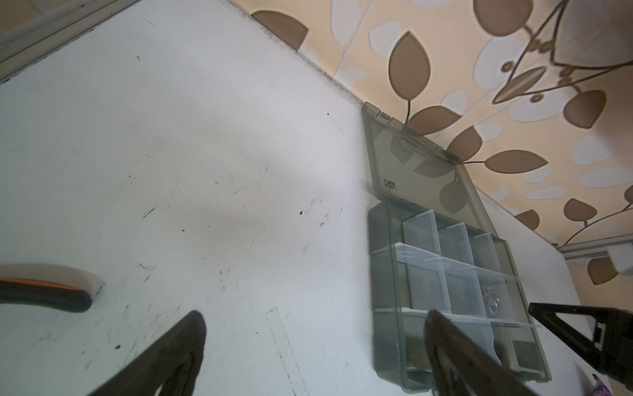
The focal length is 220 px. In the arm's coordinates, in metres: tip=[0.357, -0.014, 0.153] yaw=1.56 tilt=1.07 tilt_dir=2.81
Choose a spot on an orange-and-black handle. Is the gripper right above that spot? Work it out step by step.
Orange-and-black handle: pixel (69, 297)
Spot straight below the gripper: (238, 326)
Gap right in the image ≈ -0.118 m
Gap up in the image ≈ 0.015 m
Image right, in the arm's axes = (cos(yaw), sin(yaw)) = (cos(1.56), sin(1.56)) = (0.011, 1.000)
Image up, in the arm's axes = (-sin(yaw), cos(yaw)) = (-1.000, 0.011)
Move = gap right × image right + gap up × image up = -0.118 × (0.011, 1.000) + 0.015 × (-1.000, 0.011) = (-0.016, -0.118) m
Target = tip + move = (0.357, -0.014) + (-0.016, -0.118) = (0.341, -0.132) m
Length of the move = √((-0.016)² + (-0.118)²) = 0.119 m
Lined up (within 0.02 m)? 0.119 ≥ 0.02, so no
